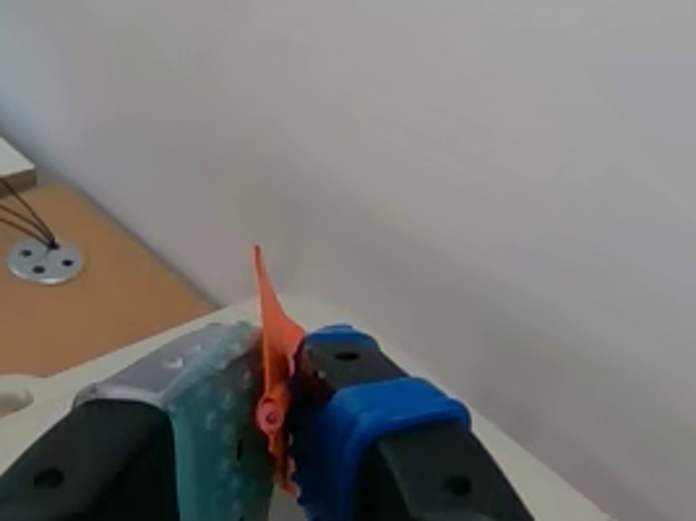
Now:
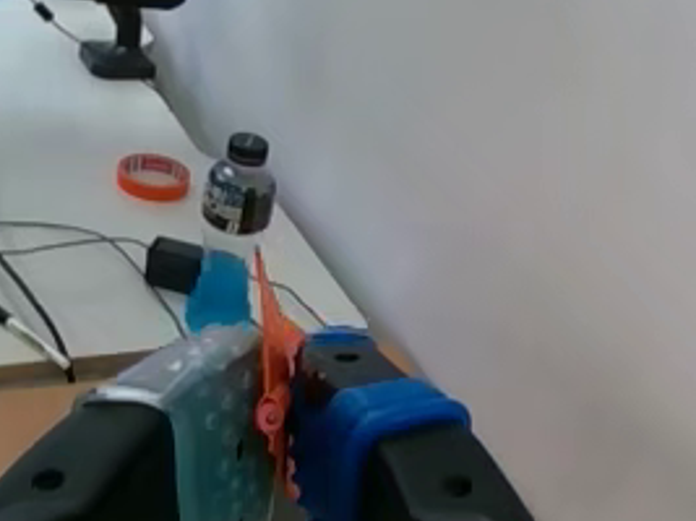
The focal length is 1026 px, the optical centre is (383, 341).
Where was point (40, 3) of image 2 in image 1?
out of view
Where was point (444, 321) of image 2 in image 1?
[104, 143]
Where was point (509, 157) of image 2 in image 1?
out of view
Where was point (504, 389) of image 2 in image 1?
[174, 195]
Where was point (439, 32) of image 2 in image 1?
out of view
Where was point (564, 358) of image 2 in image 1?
[220, 148]
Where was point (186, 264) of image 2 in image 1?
out of view
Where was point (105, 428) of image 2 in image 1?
on the gripper
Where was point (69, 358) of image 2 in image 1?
out of view
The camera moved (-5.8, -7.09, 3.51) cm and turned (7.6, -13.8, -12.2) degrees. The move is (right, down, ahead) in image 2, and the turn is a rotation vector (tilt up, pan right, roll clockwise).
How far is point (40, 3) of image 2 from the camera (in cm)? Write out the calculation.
In image 1: out of view, so can't triangulate
Depth ≈ 161.1 cm
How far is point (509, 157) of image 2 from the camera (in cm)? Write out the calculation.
In image 1: out of view, so can't triangulate
Depth ≈ 95.9 cm
